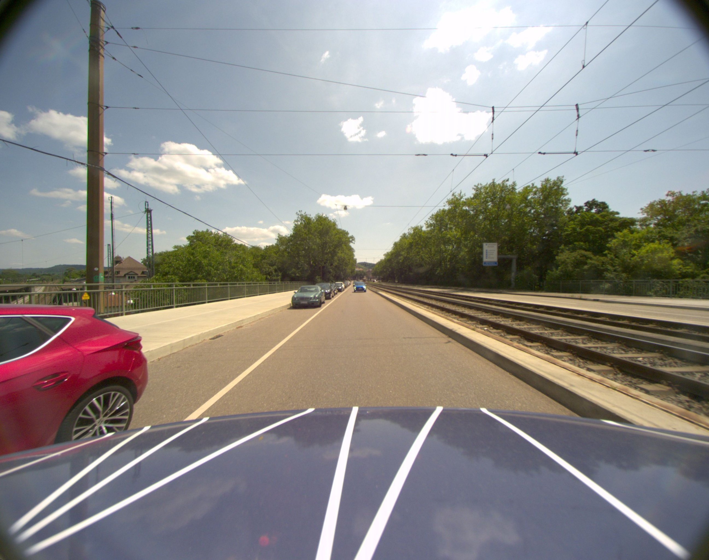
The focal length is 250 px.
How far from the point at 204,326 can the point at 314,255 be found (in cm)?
4368

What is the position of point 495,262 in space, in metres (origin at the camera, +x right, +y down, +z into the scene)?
(18.64, -2.70, 33.29)

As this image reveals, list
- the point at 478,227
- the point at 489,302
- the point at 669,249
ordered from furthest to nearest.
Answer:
the point at 478,227, the point at 669,249, the point at 489,302

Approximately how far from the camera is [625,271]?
2039 centimetres

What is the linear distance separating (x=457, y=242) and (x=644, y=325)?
161 feet

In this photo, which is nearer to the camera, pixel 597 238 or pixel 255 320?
pixel 255 320

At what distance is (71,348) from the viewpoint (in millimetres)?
2243

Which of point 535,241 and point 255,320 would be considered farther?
point 535,241

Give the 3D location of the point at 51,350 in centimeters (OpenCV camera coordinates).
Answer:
(-255, 57, 208)

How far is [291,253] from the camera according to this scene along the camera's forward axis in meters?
49.8

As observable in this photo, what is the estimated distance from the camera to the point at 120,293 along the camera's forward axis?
9.17 m

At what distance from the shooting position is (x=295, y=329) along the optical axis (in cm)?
879

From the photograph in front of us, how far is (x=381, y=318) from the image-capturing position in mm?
10450

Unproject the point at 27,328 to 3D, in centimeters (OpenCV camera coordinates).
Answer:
(-280, 39, 213)

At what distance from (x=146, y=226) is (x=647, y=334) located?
41.7 meters

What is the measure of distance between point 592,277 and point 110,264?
89345 millimetres

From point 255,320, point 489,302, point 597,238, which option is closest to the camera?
point 255,320

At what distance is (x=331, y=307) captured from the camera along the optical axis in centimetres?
1565

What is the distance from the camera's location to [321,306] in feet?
49.3

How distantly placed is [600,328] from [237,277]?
24.8 meters

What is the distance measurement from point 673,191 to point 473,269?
914 inches

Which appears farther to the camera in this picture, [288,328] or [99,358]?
[288,328]

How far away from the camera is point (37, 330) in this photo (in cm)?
212
